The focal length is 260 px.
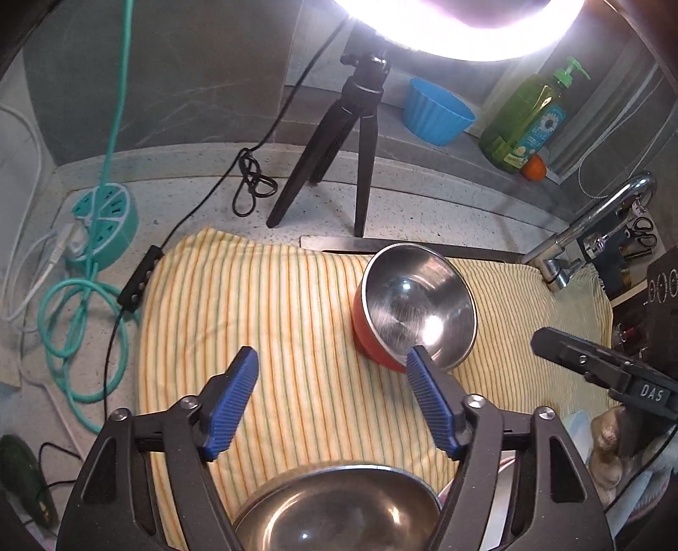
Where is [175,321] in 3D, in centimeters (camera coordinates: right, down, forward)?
(-13.2, 3.3, 18.4)

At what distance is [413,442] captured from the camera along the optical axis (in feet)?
0.635

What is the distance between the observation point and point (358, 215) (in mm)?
285

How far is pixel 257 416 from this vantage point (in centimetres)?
17.5

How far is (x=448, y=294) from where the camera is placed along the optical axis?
0.739ft

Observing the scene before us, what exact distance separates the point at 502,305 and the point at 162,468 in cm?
41.4

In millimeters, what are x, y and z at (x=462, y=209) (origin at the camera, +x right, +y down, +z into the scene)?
(228, -129, 414)

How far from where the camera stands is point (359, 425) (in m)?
0.192

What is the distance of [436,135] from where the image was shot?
31.0 cm

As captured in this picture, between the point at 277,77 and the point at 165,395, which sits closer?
the point at 165,395

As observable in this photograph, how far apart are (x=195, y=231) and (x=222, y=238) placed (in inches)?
2.21

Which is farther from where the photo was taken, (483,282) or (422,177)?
(422,177)

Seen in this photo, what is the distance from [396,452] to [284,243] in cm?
24.1

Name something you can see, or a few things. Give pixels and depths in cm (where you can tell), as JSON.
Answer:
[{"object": "teal power strip", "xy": [104, 221]}, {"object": "green soap bottle", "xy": [526, 118], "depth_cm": 27.4}, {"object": "faucet", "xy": [580, 224]}, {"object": "blue ribbed cup", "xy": [438, 112], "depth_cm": 27.0}, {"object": "red steel-lined bowl", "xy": [418, 307], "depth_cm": 23.1}, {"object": "plain steel bowl", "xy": [339, 509]}]

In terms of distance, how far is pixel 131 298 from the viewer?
0.614 feet

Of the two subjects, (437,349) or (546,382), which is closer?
(437,349)

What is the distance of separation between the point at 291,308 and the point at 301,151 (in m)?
0.202

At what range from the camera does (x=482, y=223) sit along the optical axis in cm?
41.7
